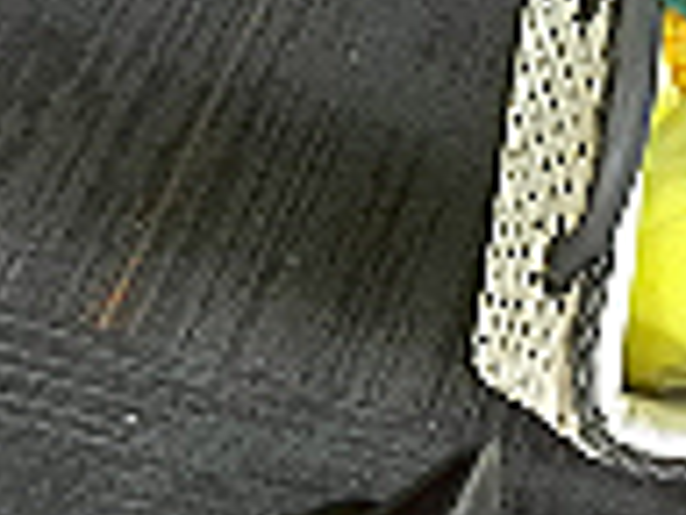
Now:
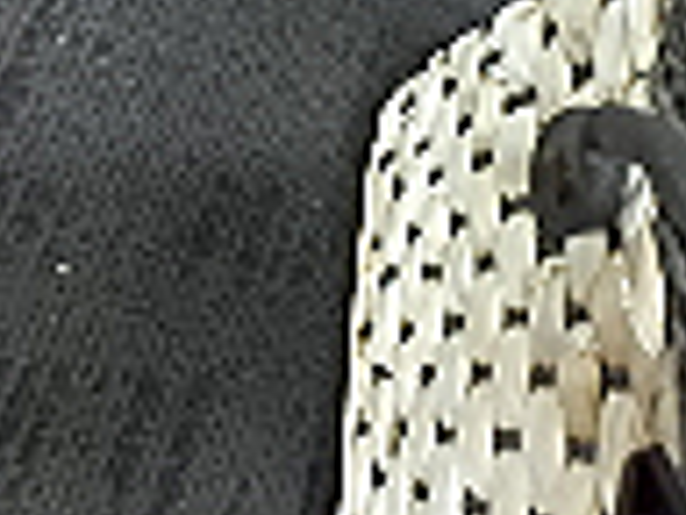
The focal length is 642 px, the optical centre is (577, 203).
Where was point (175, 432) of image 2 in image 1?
[407, 164]
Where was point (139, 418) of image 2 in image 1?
[388, 151]
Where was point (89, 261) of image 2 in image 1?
[368, 54]
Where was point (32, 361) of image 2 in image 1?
[337, 106]
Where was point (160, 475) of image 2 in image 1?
[398, 187]
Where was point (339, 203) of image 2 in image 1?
[514, 41]
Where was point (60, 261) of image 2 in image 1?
[353, 51]
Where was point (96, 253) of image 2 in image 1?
[371, 50]
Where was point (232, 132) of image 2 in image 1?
out of view
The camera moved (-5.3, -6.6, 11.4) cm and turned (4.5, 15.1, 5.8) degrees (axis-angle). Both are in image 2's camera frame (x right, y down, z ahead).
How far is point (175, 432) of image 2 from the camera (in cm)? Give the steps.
In image 1: (407, 164)
Lens distortion: small
Corrected for the turn = (407, 164) rotated by (-4.5, -15.1, -5.8) degrees = (207, 242)
Disparity in y = 242 - 432 = -190 px
Pixels from centre = 242 - 203 = 39 px
Depth = (focal length × move down - pixels from centre × move ahead) / disparity = (642 × (-6.6) - 39 × 11.4) / (-190) = (-4237.2 - 444.6) / (-190) = -4681.8 / (-190) = 24.6 cm
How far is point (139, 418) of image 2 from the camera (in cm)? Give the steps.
In image 1: (388, 151)
Lens distortion: small
Corrected for the turn = (388, 151) rotated by (-4.5, -15.1, -5.8) degrees = (182, 229)
Disparity in y = 229 - 418 = -189 px
Pixels from centre = 229 - 203 = 26 px
Depth = (focal length × move down - pixels from centre × move ahead) / disparity = (642 × (-6.6) - 26 × 11.4) / (-189) = (-4237.2 - 296.4) / (-189) = -4533.6 / (-189) = 24.0 cm
